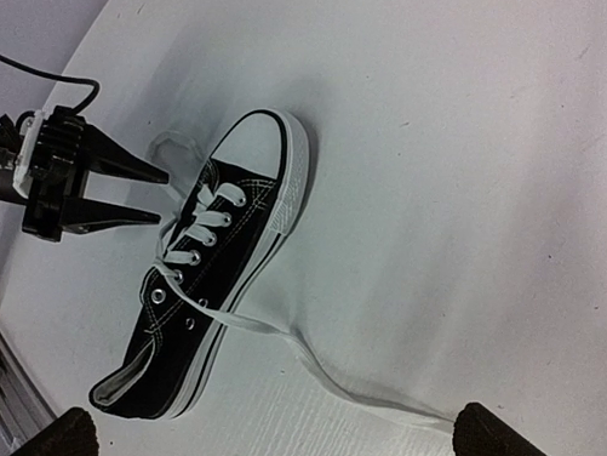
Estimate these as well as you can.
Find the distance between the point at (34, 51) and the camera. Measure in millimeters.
Its depth is about 570 mm.

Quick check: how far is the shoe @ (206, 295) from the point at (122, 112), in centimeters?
Roughly 30.3 cm.

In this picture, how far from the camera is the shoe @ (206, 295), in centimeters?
Close to 27.2 cm.

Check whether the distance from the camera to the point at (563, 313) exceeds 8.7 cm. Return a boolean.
true

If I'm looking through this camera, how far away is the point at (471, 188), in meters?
I'd estimate 0.250 m.

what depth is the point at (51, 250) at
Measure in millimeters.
The point at (51, 250) sits about 440 mm away.

